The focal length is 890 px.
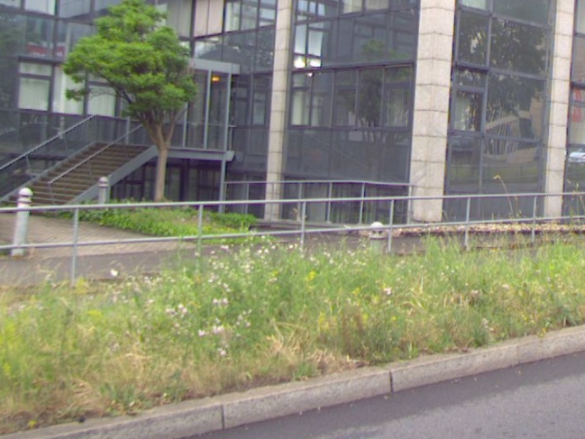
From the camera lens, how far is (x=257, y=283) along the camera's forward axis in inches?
263

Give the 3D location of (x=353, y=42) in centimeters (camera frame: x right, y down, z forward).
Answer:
(187, -514, 2677)

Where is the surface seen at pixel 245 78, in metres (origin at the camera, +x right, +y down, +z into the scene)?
(-1.67, -4.91, 32.38)

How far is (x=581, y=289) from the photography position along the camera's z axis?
774 centimetres

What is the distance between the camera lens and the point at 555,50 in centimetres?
2618

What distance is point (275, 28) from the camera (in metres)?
30.5

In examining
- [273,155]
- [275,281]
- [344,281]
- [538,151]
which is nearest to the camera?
[275,281]

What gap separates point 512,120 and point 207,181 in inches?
584

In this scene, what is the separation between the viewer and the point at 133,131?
1373 inches

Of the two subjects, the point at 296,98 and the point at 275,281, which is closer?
the point at 275,281

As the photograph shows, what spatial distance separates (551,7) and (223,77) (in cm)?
1195

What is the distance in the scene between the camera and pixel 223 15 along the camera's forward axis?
3365cm

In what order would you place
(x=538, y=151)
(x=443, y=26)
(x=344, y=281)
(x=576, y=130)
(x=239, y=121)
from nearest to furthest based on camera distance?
(x=344, y=281), (x=443, y=26), (x=538, y=151), (x=576, y=130), (x=239, y=121)

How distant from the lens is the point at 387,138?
83.3 feet

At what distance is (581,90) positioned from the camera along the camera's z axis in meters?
28.2

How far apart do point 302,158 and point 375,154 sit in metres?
3.82

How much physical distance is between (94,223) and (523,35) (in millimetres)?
13252

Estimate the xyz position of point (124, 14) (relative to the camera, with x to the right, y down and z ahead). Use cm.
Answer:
(-495, -586, 2679)

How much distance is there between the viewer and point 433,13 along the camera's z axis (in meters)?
23.5

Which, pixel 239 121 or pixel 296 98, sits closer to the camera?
pixel 296 98

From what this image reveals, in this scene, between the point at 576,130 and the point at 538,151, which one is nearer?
the point at 538,151

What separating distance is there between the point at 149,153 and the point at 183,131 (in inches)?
60.0

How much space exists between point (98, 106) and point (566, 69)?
17.5 meters
